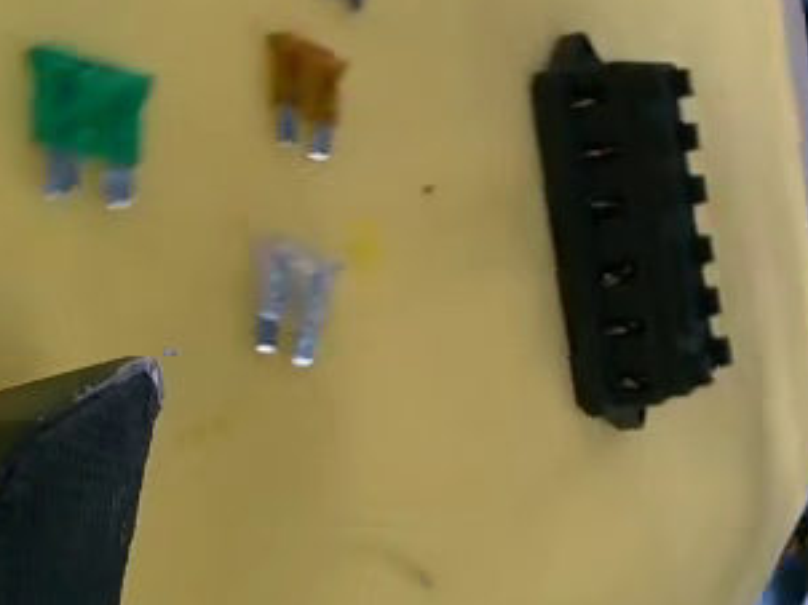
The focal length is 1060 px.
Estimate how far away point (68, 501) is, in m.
0.081
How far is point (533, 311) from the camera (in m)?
0.263
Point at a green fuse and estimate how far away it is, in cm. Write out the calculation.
Pixel: (89, 100)
Edges: (69, 192), (91, 60)
Size in the image = sqrt((91 - 69)^2 + (192 - 60)^2) = 134 px
True size: about 1.9 cm
Distance from the camera = focal length * true size / size in the image = 1060 * 1.9 / 134 = 15.0 cm
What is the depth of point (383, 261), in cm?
20.6
